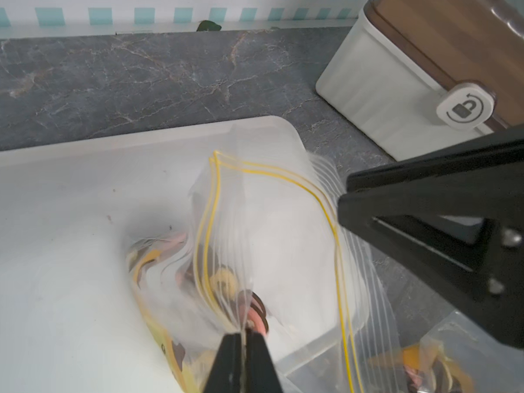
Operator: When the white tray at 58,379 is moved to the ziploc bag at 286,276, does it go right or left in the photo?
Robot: Right.
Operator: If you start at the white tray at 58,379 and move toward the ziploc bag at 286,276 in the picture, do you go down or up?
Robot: Up.
